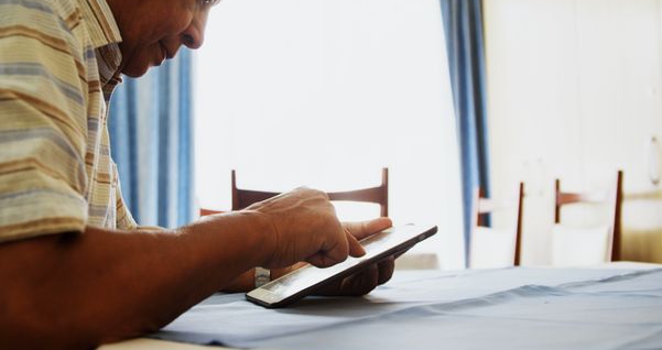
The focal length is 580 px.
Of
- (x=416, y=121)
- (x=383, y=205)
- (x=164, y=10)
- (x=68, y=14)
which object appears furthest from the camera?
(x=416, y=121)

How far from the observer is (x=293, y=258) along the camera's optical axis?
66 cm

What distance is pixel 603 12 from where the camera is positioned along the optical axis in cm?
262

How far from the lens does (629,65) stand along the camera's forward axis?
2.42 m

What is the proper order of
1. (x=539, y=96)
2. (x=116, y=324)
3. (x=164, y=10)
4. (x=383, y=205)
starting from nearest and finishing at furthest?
(x=116, y=324) → (x=164, y=10) → (x=383, y=205) → (x=539, y=96)

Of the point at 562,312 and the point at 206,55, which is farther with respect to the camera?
the point at 206,55

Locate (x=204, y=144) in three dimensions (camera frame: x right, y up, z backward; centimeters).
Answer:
(-74, 18, -340)

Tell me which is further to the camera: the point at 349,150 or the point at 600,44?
the point at 349,150

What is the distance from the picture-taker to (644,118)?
2.33 m

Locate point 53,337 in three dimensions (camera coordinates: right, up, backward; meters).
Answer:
(-0.22, -0.13, -0.47)

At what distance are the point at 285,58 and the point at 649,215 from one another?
7.10ft

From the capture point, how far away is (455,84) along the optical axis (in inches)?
153

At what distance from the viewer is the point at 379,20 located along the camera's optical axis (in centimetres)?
378

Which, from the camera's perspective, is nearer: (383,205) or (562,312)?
(562,312)

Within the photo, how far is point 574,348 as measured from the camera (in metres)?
0.42

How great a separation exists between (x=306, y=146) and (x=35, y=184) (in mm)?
3108

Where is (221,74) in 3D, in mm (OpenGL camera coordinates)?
(-638, 590, -3424)

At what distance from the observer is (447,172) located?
3817 mm

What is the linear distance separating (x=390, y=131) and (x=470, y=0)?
1109mm

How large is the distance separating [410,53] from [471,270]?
282 cm

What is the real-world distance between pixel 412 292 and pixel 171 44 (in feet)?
1.78

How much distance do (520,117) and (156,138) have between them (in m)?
2.07

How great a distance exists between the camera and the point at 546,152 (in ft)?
10.1
